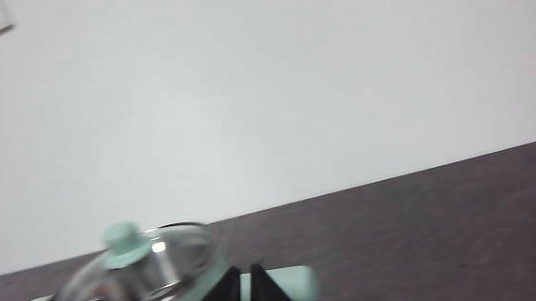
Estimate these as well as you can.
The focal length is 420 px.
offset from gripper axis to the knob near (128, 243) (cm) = left by 10.2, then down by 11.7
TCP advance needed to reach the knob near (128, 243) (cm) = 22.5
